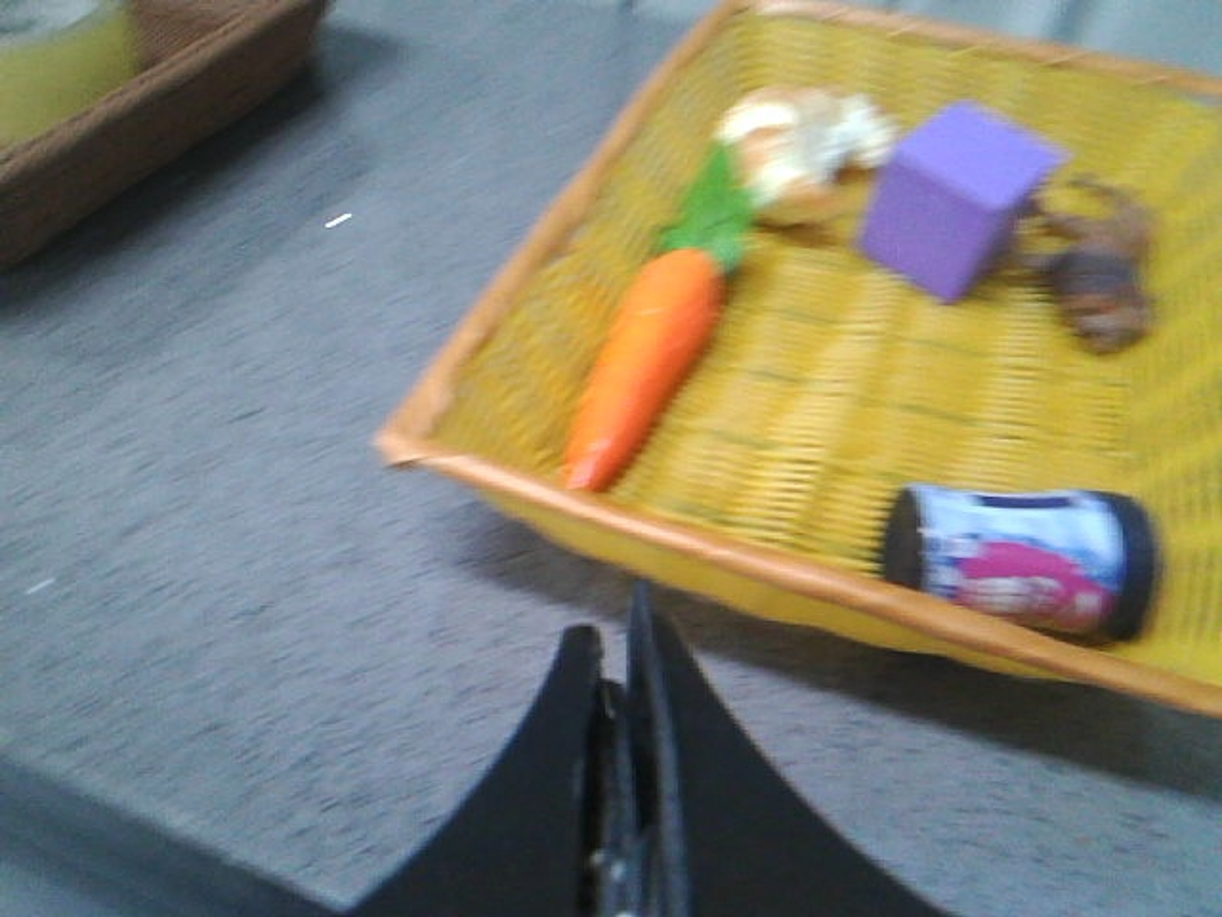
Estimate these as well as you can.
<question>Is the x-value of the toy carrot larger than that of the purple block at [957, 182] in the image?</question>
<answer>No.</answer>
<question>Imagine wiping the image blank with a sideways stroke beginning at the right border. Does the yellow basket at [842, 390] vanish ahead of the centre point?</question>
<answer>Yes.</answer>
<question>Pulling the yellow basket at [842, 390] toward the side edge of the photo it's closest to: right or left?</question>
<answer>Right.</answer>
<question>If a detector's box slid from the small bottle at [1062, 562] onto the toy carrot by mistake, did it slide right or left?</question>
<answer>Left.</answer>
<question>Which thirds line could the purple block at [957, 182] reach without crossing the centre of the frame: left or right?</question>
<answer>Right.</answer>
